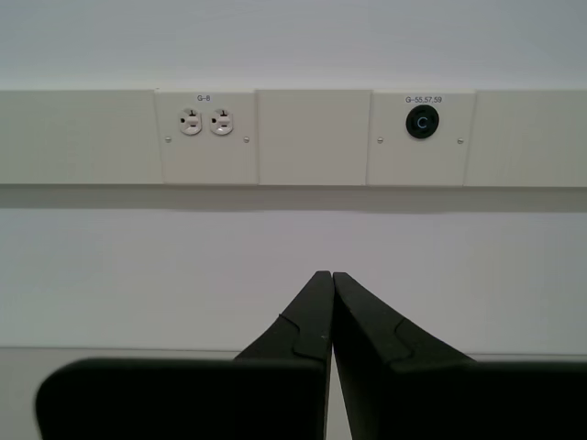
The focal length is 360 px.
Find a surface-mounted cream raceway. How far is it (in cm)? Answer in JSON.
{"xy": [83, 137], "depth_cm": 43.4}
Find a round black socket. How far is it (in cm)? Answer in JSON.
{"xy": [421, 122], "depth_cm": 43.6}
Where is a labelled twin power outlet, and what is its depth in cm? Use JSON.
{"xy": [206, 122], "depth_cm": 43.0}
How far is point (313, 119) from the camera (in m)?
0.433
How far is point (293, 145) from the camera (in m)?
0.444
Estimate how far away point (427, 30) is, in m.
0.429
